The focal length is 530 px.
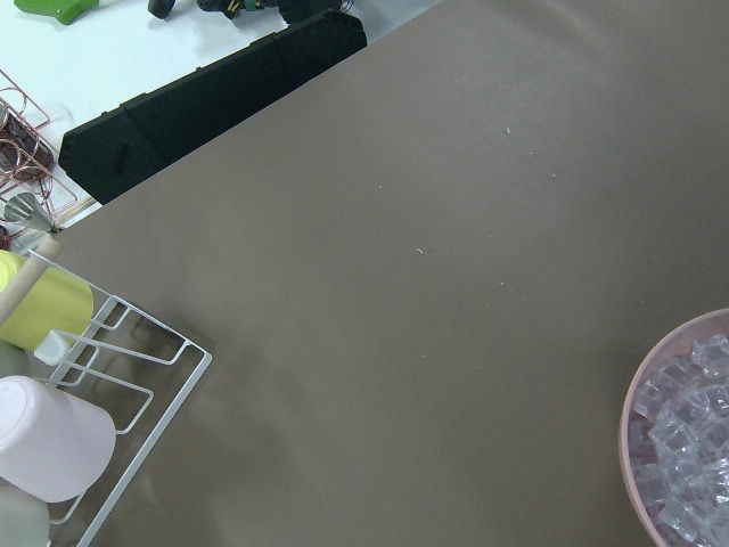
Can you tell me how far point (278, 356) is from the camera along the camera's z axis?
50.0cm

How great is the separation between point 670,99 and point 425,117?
0.819ft

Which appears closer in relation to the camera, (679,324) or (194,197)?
(679,324)

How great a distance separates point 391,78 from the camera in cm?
61.0

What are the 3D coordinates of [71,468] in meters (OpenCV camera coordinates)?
(-0.208, 0.136, 0.373)

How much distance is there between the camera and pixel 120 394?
19.99 inches

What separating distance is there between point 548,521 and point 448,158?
0.349 m

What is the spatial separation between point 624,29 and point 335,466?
0.553 metres

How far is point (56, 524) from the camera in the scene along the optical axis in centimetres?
46.5

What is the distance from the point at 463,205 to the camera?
0.531 m

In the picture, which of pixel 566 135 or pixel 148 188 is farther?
pixel 148 188

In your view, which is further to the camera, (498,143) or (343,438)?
(498,143)

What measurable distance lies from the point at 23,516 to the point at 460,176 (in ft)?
1.537

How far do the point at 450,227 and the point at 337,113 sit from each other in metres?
0.196

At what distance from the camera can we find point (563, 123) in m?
0.550

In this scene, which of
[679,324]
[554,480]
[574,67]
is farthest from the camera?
[574,67]

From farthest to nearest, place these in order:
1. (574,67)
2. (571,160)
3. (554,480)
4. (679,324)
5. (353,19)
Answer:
(353,19), (574,67), (571,160), (679,324), (554,480)

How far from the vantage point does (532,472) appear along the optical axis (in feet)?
1.398

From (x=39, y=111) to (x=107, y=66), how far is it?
0.127m

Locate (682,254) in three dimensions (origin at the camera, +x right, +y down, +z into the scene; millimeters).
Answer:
(286, -20, 476)

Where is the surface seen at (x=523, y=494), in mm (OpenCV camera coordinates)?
(126, 173, 421)

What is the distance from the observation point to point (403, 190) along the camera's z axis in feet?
1.801

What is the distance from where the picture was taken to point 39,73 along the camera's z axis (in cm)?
86.5
